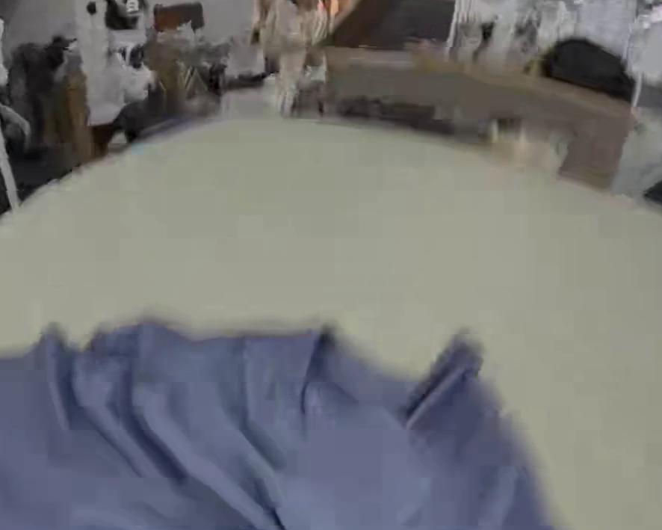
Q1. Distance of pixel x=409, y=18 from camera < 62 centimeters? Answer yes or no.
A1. no

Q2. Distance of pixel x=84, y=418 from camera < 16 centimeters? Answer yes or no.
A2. no

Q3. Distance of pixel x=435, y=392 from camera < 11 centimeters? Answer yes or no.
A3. no

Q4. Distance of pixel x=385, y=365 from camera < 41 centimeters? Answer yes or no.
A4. yes

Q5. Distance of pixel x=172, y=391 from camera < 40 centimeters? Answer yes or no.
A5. yes

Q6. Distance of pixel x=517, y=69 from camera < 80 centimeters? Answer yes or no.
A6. no

